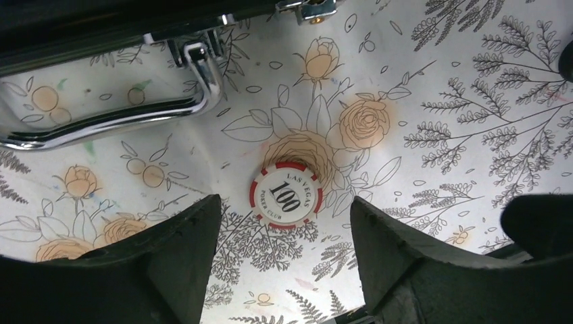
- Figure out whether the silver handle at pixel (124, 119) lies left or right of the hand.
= left
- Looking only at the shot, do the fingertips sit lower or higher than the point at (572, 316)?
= higher
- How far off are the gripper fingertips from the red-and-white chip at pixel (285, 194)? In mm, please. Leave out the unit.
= 13
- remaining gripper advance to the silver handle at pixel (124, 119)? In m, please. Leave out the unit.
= 0.021
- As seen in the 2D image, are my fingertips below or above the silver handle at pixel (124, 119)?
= below
